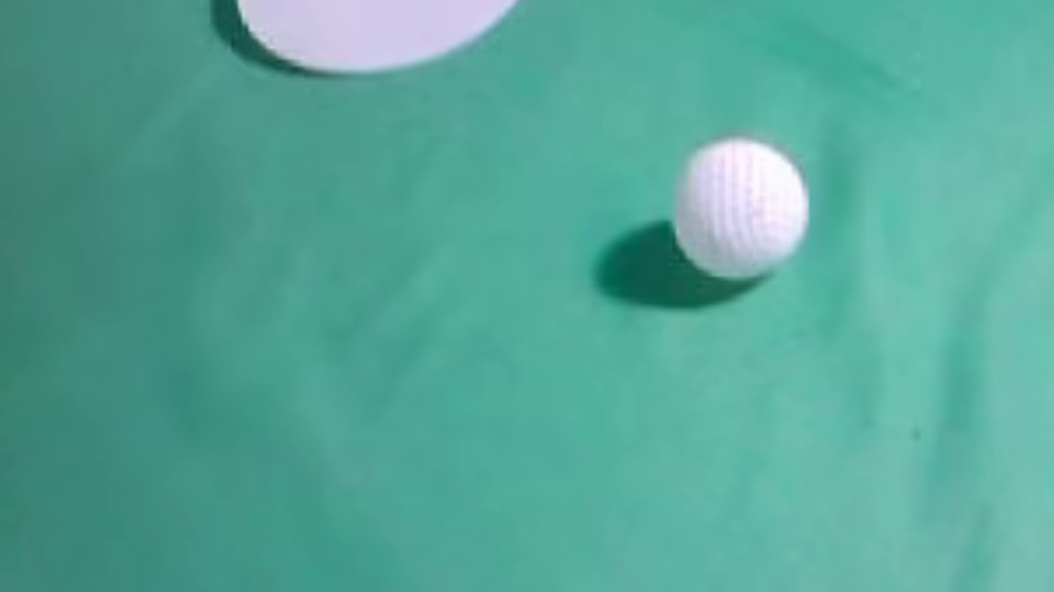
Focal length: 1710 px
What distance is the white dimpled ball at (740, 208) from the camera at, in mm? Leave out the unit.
486

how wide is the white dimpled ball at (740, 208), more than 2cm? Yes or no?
Yes

